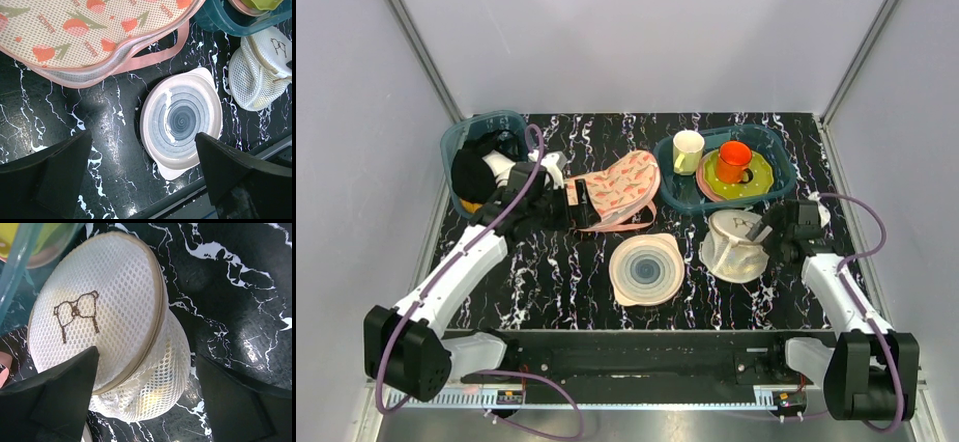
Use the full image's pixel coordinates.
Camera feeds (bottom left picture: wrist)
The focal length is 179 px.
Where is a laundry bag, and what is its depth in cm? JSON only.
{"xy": [105, 300], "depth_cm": 15.0}
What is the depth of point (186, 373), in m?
0.18
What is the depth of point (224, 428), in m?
0.09
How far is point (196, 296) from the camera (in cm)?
18.1
